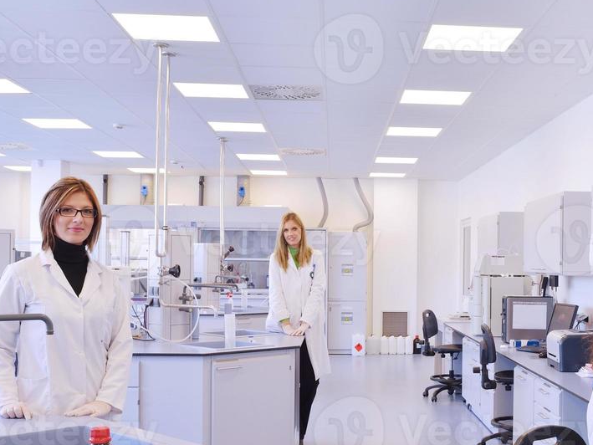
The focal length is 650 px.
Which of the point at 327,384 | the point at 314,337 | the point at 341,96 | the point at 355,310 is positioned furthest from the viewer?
the point at 355,310

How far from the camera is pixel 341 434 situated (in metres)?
5.19

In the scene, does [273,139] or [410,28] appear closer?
[410,28]

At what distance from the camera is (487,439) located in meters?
4.56

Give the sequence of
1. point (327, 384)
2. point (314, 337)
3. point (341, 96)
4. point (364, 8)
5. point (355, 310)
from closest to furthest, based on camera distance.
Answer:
point (364, 8), point (314, 337), point (341, 96), point (327, 384), point (355, 310)

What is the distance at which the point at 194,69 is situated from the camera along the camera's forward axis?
520 cm

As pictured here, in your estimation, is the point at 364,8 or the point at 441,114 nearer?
the point at 364,8

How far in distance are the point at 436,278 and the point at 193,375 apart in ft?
24.6

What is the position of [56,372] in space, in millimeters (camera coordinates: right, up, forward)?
(-817, -528, 2410)

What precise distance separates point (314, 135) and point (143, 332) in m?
3.81

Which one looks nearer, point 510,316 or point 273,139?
point 510,316

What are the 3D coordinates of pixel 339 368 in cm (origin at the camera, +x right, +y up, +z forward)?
(58, -194, 856)

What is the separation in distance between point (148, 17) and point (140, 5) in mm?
214

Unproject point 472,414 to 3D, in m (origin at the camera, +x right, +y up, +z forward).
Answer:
(1.62, -1.77, 5.74)

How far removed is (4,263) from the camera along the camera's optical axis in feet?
13.8

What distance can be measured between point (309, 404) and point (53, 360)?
2519 mm

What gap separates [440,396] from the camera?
6.70 metres

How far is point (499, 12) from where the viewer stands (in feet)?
12.3

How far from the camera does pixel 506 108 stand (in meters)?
5.84

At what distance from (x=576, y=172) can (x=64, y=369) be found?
4488mm

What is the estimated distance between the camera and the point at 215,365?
376 centimetres

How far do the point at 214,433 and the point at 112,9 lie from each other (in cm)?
253

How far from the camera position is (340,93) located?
5.66m
